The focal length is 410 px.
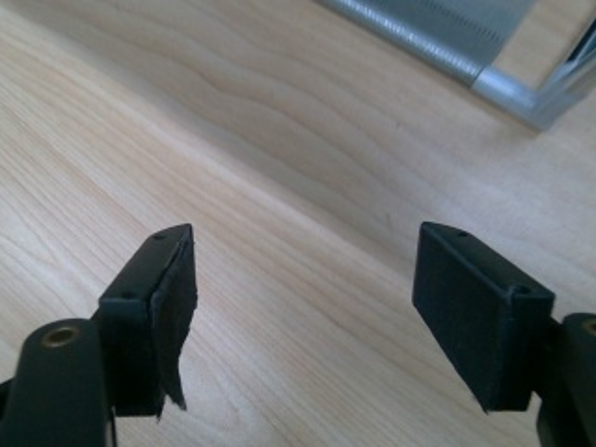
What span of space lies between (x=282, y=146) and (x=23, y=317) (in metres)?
0.134

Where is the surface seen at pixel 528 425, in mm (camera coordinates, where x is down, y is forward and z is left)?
(71, 146, -80)

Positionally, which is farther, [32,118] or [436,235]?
[32,118]

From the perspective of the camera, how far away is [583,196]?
16.8 centimetres

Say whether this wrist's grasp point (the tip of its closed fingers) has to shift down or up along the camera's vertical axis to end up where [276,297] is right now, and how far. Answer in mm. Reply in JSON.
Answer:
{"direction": "down", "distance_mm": 21}

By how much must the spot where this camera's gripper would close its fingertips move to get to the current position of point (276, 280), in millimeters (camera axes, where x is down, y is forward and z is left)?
(15, 53, 11)

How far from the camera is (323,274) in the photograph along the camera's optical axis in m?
0.166

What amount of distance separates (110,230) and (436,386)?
148 mm

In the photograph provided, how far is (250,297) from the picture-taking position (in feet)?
0.542

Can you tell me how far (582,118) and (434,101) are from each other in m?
0.059

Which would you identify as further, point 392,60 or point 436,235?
point 392,60

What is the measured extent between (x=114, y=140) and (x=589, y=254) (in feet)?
0.670

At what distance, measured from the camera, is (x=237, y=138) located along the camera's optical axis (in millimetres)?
178

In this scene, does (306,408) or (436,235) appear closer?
(436,235)

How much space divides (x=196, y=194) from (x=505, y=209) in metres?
0.128

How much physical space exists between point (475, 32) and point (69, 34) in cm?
19.0

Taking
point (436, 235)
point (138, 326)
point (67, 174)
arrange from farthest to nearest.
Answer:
point (67, 174)
point (436, 235)
point (138, 326)

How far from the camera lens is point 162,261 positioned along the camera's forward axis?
0.080 metres

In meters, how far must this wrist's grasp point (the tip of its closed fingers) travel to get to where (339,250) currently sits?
0.057

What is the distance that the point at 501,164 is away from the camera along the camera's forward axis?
0.172m

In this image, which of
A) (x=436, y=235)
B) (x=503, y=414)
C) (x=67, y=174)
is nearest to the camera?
(x=436, y=235)

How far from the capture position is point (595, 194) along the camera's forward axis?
0.168 metres

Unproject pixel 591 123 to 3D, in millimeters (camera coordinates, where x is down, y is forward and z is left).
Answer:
(-41, 174, -121)

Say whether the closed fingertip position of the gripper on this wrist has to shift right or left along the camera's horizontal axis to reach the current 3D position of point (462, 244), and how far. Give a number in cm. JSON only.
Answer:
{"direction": "right", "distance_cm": 3.4}

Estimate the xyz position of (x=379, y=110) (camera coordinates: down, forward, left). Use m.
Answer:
(-0.049, 0.178, -0.035)

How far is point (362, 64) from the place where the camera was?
18.3 cm

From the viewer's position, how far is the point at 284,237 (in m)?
0.169
